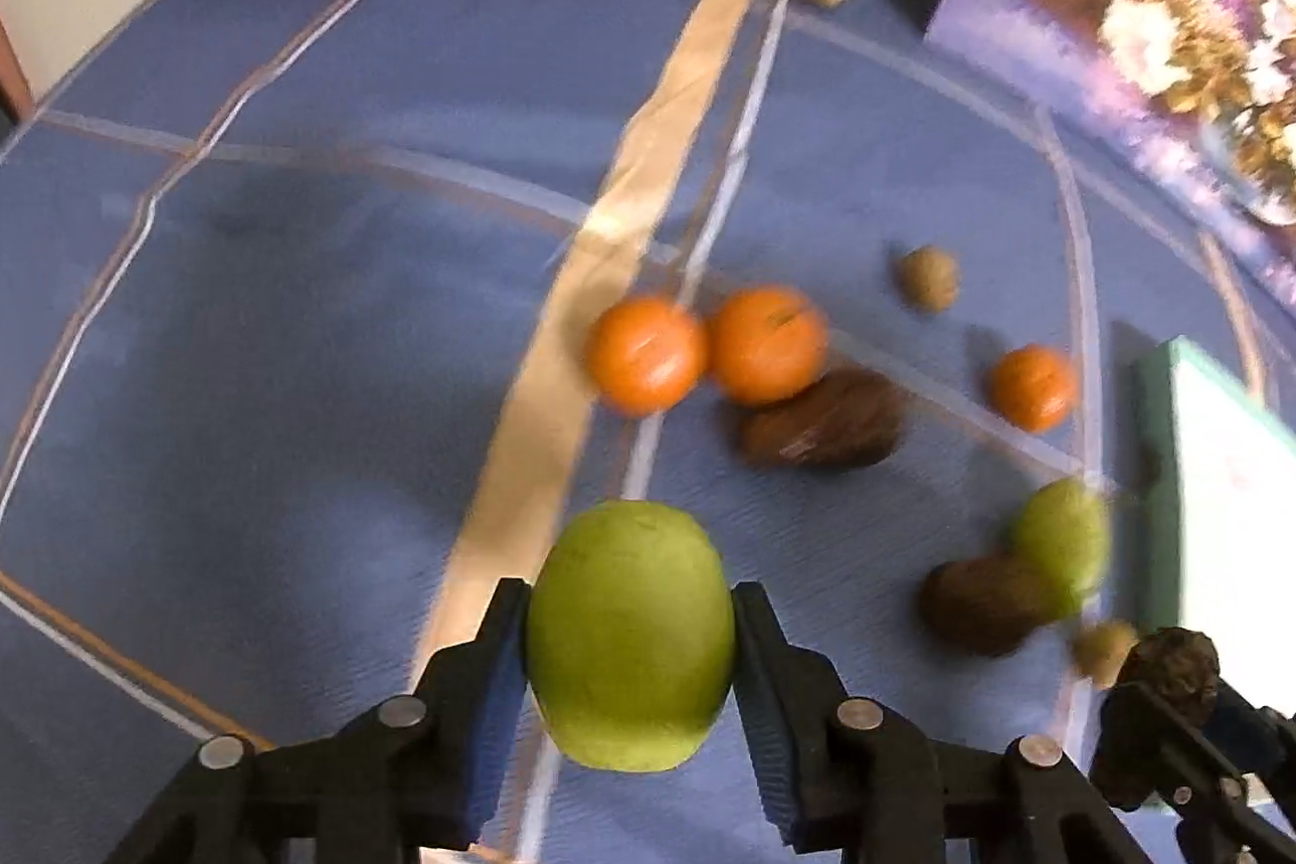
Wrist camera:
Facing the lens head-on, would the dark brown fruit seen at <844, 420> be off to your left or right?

Left.

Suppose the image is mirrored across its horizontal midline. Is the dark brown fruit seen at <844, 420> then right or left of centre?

Right.

